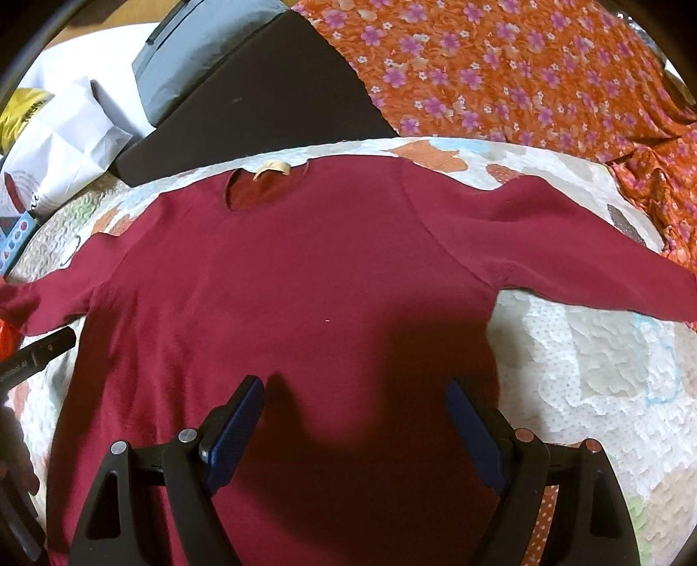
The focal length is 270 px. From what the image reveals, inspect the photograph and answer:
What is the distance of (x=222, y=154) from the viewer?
15.33 inches

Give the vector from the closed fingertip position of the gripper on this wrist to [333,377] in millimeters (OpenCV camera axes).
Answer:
(-10, -1, 7)

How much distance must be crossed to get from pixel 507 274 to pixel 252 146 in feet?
1.427

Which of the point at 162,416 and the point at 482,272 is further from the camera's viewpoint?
the point at 482,272

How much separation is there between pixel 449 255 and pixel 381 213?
6.7 centimetres

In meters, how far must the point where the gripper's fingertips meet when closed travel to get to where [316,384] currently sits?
0.020

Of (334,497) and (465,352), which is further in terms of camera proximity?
(465,352)

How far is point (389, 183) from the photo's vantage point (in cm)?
22.6

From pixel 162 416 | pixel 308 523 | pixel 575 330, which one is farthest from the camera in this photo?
pixel 575 330

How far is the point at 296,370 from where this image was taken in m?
0.141

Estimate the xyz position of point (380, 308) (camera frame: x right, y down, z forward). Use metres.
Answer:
(0.017, 0.000, 0.158)

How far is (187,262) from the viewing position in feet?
0.693

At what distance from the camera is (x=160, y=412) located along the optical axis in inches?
5.00

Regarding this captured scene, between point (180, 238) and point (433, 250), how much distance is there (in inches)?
9.89

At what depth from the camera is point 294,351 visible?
0.148 m

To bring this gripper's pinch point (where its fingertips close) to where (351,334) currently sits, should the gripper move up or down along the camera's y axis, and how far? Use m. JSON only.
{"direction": "up", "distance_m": 0.022}

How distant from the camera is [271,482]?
0.109m

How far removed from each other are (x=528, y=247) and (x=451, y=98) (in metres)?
0.291

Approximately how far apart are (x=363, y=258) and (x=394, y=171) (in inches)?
4.66

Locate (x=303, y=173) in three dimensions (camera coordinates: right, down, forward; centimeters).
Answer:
(-5.3, -15.3, 27.5)

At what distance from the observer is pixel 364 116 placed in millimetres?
334

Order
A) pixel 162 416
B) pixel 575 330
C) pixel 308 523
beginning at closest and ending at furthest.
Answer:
pixel 308 523
pixel 162 416
pixel 575 330

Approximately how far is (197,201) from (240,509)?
33.6 cm

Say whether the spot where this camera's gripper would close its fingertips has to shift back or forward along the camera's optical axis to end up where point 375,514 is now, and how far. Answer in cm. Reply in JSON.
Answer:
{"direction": "back", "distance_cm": 3.1}

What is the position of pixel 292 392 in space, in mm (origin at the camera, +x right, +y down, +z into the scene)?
(-31, 44, 135)

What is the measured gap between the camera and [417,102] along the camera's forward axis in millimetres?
306

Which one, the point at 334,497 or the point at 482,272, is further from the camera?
the point at 482,272
